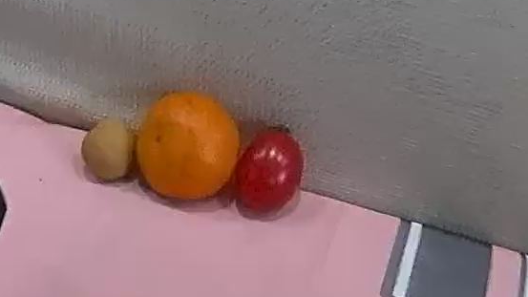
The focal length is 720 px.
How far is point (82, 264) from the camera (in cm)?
29.4
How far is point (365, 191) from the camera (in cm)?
31.5
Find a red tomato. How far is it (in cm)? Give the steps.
Location: (268, 174)
Edges: (268, 129), (268, 212)
Span in pixels = 212 − 129 = 83 px
True span ≈ 3.6 cm
Depth = focal length × true span / span in pixels = 720 × 3.6 / 83 = 31.2 cm
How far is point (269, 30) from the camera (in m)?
0.29
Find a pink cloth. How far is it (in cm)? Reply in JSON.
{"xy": [125, 277], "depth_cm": 28.9}
